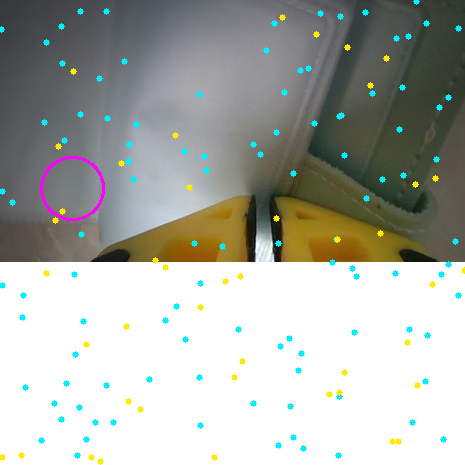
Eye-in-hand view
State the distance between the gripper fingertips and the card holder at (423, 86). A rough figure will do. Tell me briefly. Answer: Approximately 2 in.
